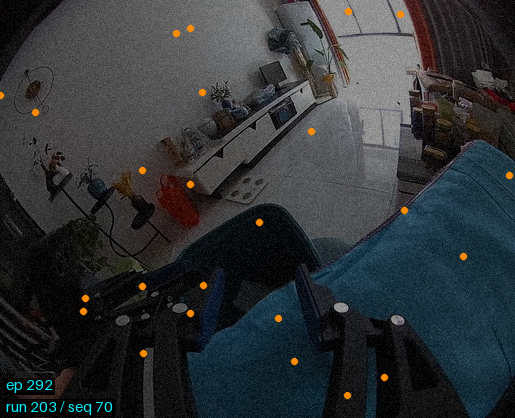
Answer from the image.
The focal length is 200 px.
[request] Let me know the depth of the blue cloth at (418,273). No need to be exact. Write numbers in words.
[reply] nine centimetres
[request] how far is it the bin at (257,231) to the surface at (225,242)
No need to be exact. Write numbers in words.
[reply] five centimetres
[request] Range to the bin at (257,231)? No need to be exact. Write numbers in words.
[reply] twenty-nine centimetres
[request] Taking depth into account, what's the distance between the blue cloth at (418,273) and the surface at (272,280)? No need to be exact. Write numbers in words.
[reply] twenty-seven centimetres
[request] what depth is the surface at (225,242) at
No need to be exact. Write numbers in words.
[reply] twenty-nine centimetres
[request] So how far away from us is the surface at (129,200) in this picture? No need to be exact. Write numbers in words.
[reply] one hundred twenty-nine centimetres
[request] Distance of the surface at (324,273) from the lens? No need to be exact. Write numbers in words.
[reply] thirteen centimetres
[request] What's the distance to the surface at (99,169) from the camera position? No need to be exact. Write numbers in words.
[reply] one hundred nine centimetres
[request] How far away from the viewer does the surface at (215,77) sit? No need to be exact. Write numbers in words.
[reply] one hundred fifty-four centimetres
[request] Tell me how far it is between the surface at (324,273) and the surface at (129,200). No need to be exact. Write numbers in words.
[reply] one hundred fifty-eight centimetres
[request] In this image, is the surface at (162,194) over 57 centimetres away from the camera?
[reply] yep
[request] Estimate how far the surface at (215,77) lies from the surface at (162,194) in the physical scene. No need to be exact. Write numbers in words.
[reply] one hundred twenty-eight centimetres
